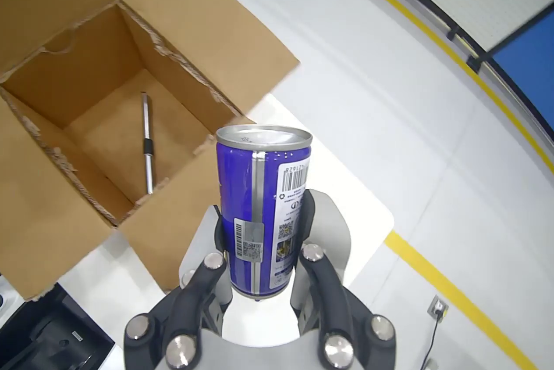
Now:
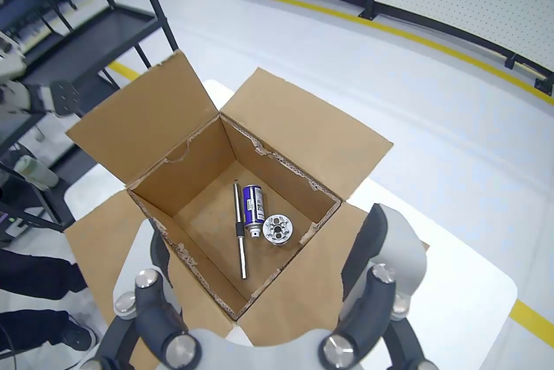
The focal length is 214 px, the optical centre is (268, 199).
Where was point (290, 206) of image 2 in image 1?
[204, 127]
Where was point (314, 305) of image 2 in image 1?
[196, 207]
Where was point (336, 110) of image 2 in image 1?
[253, 15]
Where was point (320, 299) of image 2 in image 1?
[204, 202]
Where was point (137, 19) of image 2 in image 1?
out of view
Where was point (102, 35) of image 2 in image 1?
out of view
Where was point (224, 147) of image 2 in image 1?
[126, 48]
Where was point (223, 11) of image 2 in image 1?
out of view
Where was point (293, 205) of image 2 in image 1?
[207, 126]
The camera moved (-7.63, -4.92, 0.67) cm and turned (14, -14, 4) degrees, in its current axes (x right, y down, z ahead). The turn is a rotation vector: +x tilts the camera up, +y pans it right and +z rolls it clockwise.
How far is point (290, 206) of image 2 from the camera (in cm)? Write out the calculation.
Same point in image 1: (204, 127)
Lens distortion: small
With the camera's turn undone = (204, 127) rotated by (-14, 14, -4) degrees = (257, 186)
Disparity in x = 257 − 290 = -33 px
Pixels from centre = 257 − 268 = -11 px
Depth = (focal length × move right − pixels from centre × move ahead) / disparity = (214 × (-7.63) − (-11) × 0.67) / (-33) = (-1632.82 − (-7.37)) / (-33) = -1625.45 / (-33) = 49.3 cm
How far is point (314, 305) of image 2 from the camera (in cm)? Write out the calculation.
Same point in image 1: (196, 207)
Lens distortion: small
With the camera's turn undone = (196, 207) rotated by (-14, 14, -4) degrees = (252, 263)
Disparity in x = 252 − 314 = -62 px
Pixels from centre = 252 − 268 = -16 px
Depth = (focal length × move right − pixels from centre × move ahead) / disparity = (214 × (-7.63) − (-16) × 0.67) / (-62) = (-1632.82 − (-10.72)) / (-62) = -1622.1 / (-62) = 26.2 cm
